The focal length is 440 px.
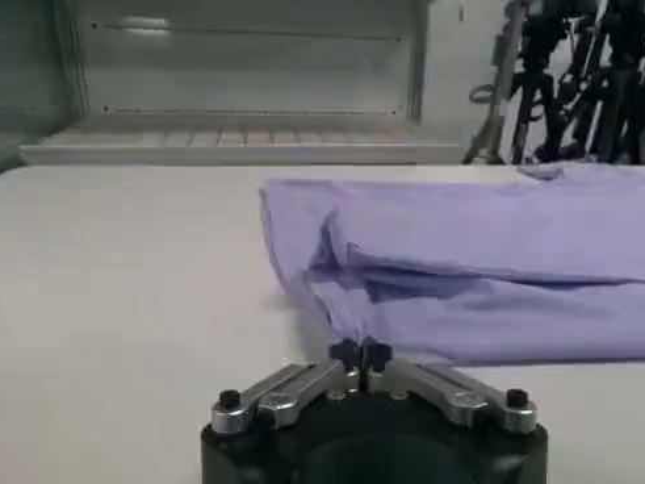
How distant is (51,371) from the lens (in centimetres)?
18.2

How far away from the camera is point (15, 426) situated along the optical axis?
0.519 feet

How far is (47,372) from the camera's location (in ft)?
0.60

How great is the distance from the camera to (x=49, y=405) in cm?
16.7

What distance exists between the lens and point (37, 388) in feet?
0.57

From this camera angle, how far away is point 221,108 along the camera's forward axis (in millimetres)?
957
